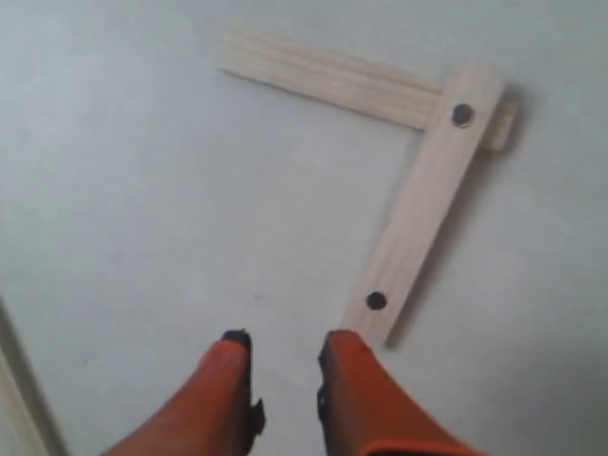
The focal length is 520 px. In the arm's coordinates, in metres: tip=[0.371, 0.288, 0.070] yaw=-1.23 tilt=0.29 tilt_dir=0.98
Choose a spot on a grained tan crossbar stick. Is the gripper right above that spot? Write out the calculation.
Grained tan crossbar stick: at (351, 83)
Going straight down, the gripper lands at: (325, 288)
Error right in the image ≈ 0.007 m
Error up in the image ≈ 0.076 m
Image right, in the arm's axes = (cos(yaw), sin(yaw)) = (cos(-1.23), sin(-1.23)) = (0.334, -0.942)
Image up, in the arm's axes = (-sin(yaw), cos(yaw)) = (0.942, 0.334)
Move = error right * image right + error up * image up = 0.007 * (0.334, -0.942) + 0.076 * (0.942, 0.334) = (0.074, 0.019) m
Goal = tip + move = (0.371, 0.288) + (0.074, 0.019) = (0.445, 0.307) m
Length of the move = sqrt(0.074^2 + 0.019^2) = 0.076 m
Lined up (within 0.02 m)? 0.076 >= 0.02, so no
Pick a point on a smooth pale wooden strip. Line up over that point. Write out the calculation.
Smooth pale wooden strip: at (447, 148)
Going straight down, the gripper lands at: (325, 288)
Error right in the image ≈ 0.041 m
Error up in the image ≈ 0.053 m
Image right, in the arm's axes = (cos(yaw), sin(yaw)) = (cos(-1.23), sin(-1.23)) = (0.334, -0.942)
Image up, in the arm's axes = (-sin(yaw), cos(yaw)) = (0.942, 0.334)
Move = error right * image right + error up * image up = 0.041 * (0.334, -0.942) + 0.053 * (0.942, 0.334) = (0.064, -0.021) m
Goal = tip + move = (0.371, 0.288) + (0.064, -0.021) = (0.435, 0.267) m
Length of the move = sqrt(0.064^2 + (-0.021)^2) = 0.067 m
Lined up before moving (within 0.02 m)? 0.067 >= 0.02, so no
